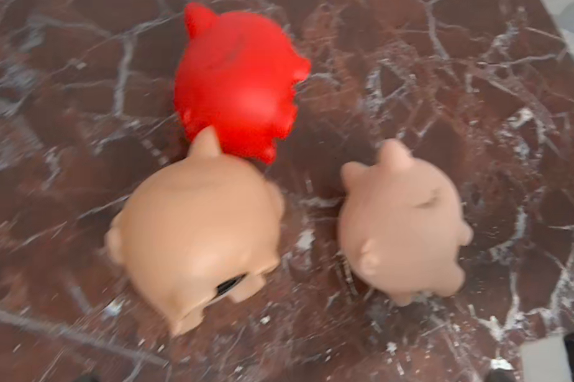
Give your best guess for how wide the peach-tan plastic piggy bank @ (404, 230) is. 10.9 cm.
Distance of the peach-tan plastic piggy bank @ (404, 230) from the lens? 33.5 cm.
